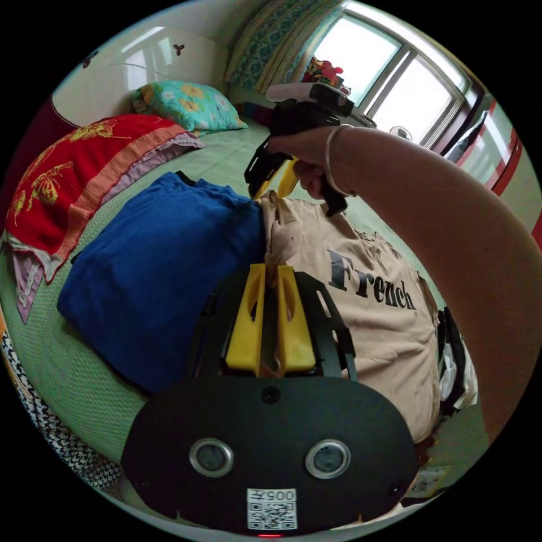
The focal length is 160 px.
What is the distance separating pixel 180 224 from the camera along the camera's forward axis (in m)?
0.19

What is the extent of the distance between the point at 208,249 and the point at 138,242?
0.09 metres

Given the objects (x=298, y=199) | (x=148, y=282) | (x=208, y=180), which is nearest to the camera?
(x=148, y=282)

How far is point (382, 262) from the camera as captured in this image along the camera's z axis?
39.3 cm

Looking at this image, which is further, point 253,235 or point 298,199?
point 298,199

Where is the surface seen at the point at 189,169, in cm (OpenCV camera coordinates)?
(-20.8, -25.8, 30.6)

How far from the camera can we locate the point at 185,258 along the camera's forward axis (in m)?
0.17

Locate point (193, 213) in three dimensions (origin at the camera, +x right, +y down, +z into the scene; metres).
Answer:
(-0.120, -0.089, 0.208)

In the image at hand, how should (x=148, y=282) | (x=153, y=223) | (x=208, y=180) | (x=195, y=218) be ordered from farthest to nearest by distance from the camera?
(x=208, y=180) → (x=195, y=218) → (x=153, y=223) → (x=148, y=282)

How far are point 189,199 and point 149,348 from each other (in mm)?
224

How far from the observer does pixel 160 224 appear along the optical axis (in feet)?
0.57

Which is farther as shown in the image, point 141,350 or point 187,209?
point 187,209

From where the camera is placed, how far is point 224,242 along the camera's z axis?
202mm

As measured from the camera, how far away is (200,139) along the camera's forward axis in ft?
1.38

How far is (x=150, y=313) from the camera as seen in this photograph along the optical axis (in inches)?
4.97

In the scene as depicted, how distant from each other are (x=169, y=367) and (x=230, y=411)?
125 mm

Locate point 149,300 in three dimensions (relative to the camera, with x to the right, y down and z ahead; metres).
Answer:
(-0.128, 0.028, 0.130)

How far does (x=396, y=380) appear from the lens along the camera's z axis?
22.8cm

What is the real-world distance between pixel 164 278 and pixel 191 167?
0.33 metres

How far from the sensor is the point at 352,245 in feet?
1.17

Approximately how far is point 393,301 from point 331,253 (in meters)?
0.23

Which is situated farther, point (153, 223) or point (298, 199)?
point (298, 199)

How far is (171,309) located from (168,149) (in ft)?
1.36
